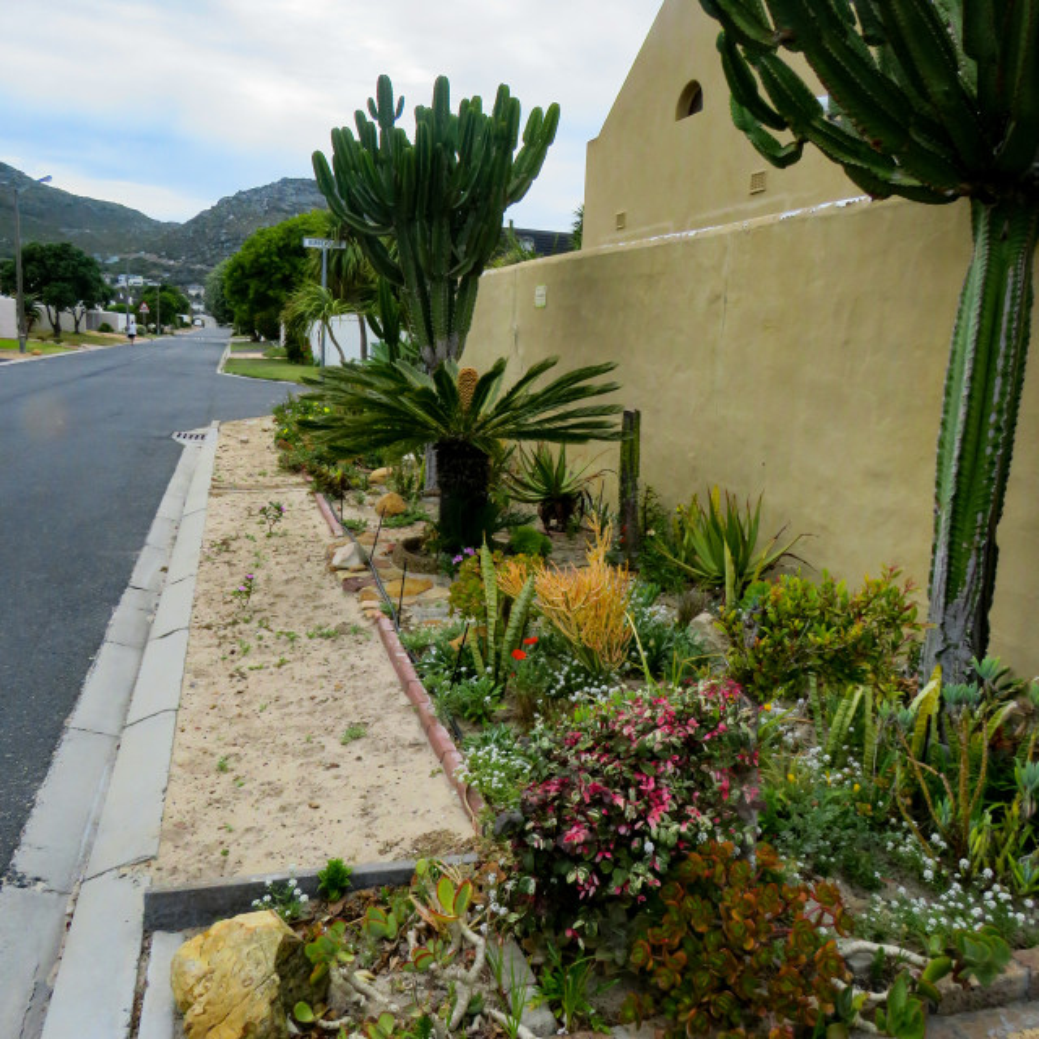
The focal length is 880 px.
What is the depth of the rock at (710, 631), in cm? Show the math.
Opposite edges: (696, 615), (723, 656)
Actual size ≈ 27.8 cm
Size in pixels = √((723 - 696)² + (656 - 615)²) = 49 px
Depth = focal length · actual size / size in pixels = 880 · 27.8 / 49 = 499.3 cm
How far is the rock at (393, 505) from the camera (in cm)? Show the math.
Opposite edges: (375, 505), (406, 505)
Actual size ≈ 29.0 cm
Size in pixels = 406 - 375 = 31 px
Depth = focal length · actual size / size in pixels = 880 · 29.0 / 31 = 823.2 cm
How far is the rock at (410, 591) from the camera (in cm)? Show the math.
Opposite edges: (386, 593), (431, 581)
Actual size ≈ 32.8 cm
Size in pixels = √((431 - 386)² + (593 - 581)²) = 47 px
Depth = focal length · actual size / size in pixels = 880 · 32.8 / 47 = 614.1 cm
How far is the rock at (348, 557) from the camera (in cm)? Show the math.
Opposite edges: (331, 558), (366, 558)
Actual size ≈ 26.6 cm
Size in pixels = 366 - 331 = 35 px
Depth = focal length · actual size / size in pixels = 880 · 26.6 / 35 = 668.8 cm
